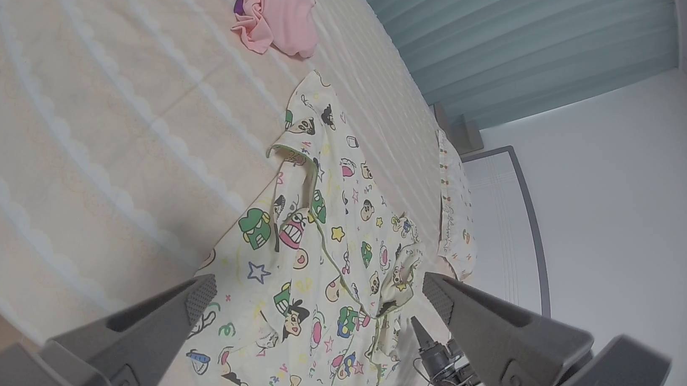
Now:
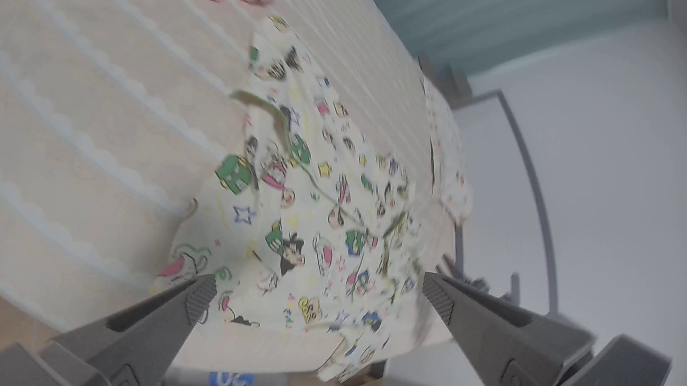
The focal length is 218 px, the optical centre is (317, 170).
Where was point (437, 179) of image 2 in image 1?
[444, 237]
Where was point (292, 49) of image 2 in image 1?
[328, 107]
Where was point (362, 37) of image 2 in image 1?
[386, 92]
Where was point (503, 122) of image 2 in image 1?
[512, 179]
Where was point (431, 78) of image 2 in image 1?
[445, 130]
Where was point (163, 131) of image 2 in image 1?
[201, 193]
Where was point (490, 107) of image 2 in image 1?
[500, 161]
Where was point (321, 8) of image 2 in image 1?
[353, 62]
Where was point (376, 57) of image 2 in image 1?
[398, 112]
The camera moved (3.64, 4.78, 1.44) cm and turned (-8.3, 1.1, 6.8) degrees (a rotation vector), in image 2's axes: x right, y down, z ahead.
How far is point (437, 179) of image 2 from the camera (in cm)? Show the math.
In image 1: (444, 237)
Lens distortion: too large to triangulate
Depth ≈ 78.3 cm
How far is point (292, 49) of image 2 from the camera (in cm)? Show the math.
In image 1: (328, 107)
Lens distortion: too large to triangulate
Depth ≈ 33.6 cm
